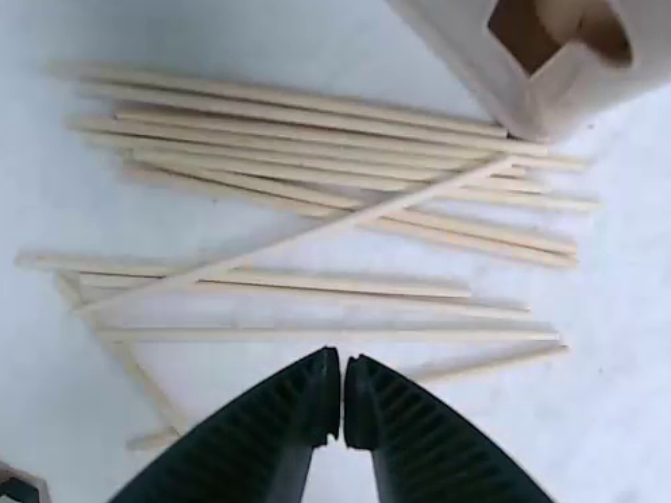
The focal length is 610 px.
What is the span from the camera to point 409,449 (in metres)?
0.10

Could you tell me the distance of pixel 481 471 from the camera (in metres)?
0.09

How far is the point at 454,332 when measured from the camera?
0.847 ft

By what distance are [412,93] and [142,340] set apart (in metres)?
0.16

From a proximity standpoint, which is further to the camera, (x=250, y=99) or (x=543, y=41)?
(x=250, y=99)

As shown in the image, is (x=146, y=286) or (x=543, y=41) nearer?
(x=543, y=41)

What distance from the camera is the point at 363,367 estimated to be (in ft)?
0.42

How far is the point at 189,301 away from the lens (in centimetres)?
26.6

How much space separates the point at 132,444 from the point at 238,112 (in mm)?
152

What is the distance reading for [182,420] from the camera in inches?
10.67

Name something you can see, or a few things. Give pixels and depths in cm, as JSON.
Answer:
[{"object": "loose chopsticks", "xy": [320, 194], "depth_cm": 25.7}, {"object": "basket", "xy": [577, 33], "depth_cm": 15.2}]

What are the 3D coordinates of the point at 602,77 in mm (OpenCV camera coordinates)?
(68, -44, 153)

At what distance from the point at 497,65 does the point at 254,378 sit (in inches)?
6.35

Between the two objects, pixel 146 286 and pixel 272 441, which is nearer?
pixel 272 441

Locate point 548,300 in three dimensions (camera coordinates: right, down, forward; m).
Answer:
(0.091, 0.021, 0.254)

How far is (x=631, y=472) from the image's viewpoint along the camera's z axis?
257 millimetres

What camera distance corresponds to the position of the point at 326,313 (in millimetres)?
262

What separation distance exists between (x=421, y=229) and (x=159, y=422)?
0.14 m
